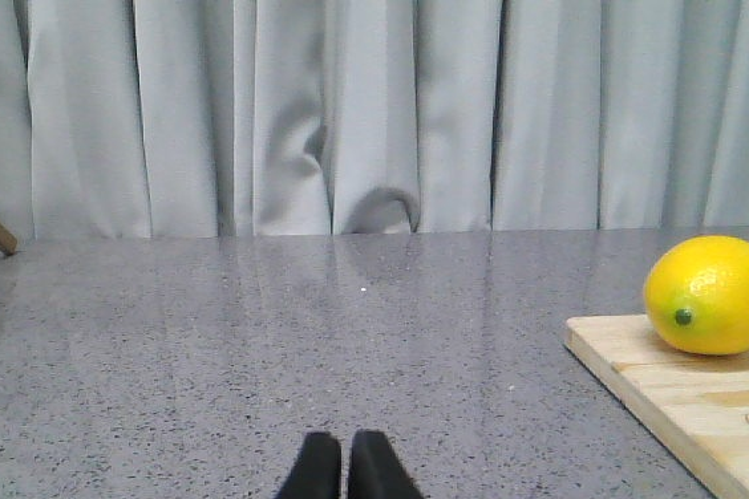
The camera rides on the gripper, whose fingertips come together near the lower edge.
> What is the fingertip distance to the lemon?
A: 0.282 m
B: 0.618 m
A
